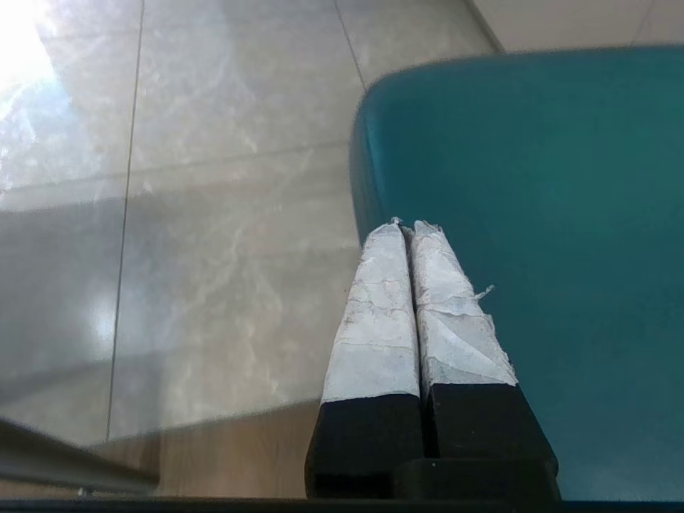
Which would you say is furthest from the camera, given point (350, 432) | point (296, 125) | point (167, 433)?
point (296, 125)

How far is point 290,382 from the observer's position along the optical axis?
0.839 metres

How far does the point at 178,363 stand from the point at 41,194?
567 millimetres

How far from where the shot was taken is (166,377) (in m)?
0.848

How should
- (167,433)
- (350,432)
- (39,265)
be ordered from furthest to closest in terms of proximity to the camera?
(39,265) → (167,433) → (350,432)

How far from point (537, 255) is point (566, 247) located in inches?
0.65

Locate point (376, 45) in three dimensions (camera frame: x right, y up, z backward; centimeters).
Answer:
(10.6, 64.6, -140.7)

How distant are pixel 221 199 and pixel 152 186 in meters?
0.171

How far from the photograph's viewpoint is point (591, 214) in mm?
238

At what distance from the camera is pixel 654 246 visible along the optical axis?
226 mm

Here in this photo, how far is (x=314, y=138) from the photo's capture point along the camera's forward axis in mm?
1190

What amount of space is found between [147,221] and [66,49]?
0.745 meters

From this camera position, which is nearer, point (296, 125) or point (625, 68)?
point (625, 68)

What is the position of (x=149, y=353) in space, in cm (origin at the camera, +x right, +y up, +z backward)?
(-36.0, -18.0, -87.4)

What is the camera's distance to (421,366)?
9.1 centimetres

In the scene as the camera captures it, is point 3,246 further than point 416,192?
Yes

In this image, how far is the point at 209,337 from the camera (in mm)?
891

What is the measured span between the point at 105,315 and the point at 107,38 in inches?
37.82

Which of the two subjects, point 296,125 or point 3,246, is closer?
point 3,246

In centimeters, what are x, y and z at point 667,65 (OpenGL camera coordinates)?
(21.0, 12.3, -28.6)

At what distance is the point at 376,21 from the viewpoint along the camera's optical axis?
147.7cm

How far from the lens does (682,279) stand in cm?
21.6

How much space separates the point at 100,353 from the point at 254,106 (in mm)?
734
